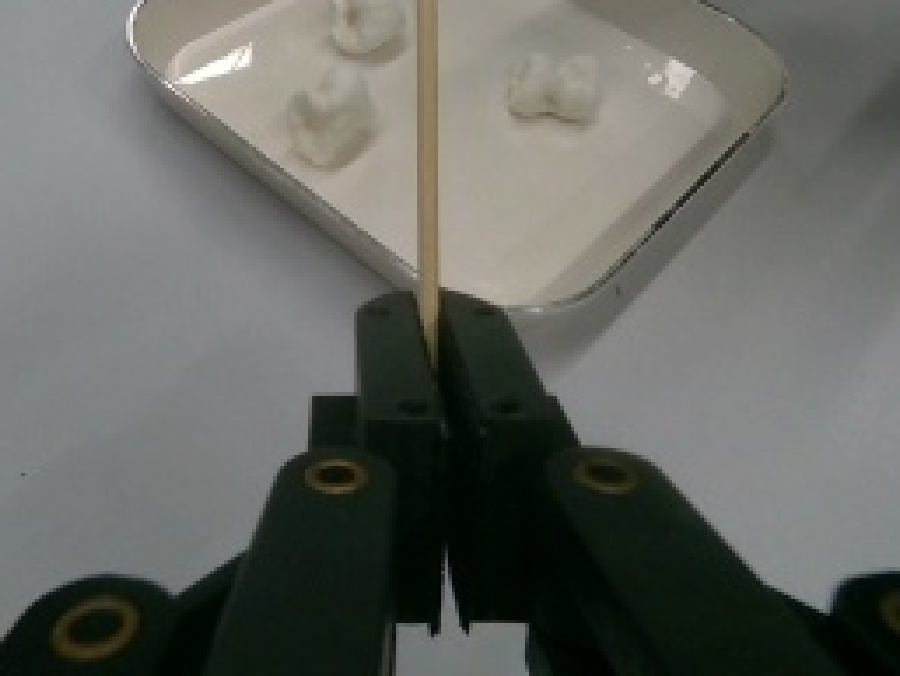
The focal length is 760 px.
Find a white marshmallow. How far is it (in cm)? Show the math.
Pixel: (330, 110)
Edge pixels: (295, 146), (369, 93)
Size in pixels = √((369 - 295)² + (146 - 93)²) = 91 px
Actual size ≈ 2.4 cm
Distance = focal length × actual size / size in pixels = 760 × 2.4 / 91 = 20.0 cm
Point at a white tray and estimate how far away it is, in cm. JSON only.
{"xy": [562, 194], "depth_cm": 20.6}
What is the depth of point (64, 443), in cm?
15.5
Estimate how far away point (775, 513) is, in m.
0.159
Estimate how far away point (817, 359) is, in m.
0.183
